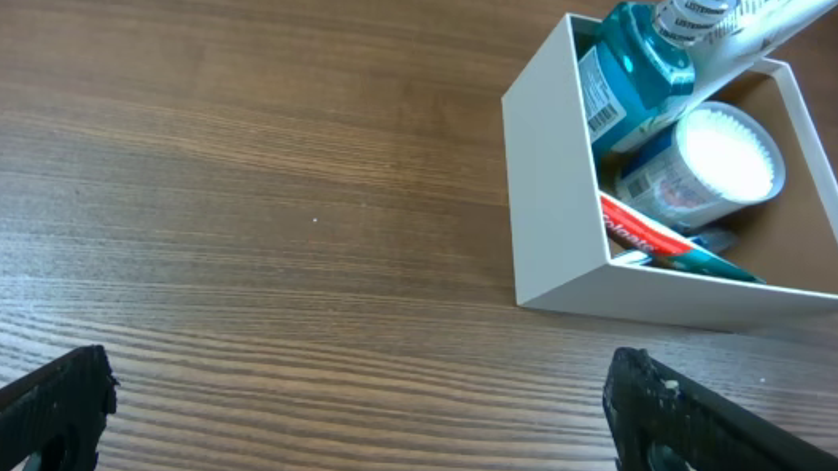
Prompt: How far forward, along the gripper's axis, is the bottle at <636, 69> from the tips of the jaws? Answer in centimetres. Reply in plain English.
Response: Along the tool axis, the bottle at <636, 69> sits beyond the tool tip by 25.0 centimetres.

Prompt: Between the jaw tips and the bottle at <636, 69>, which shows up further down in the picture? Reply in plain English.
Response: The jaw tips are further down in the picture.

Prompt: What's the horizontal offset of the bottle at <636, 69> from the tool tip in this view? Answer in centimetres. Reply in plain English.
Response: The left/right displacement of the bottle at <636, 69> relative to the tool tip is 17.2 centimetres to the right.

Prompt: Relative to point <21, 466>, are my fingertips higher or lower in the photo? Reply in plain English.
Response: The fingertips are higher in the photo.

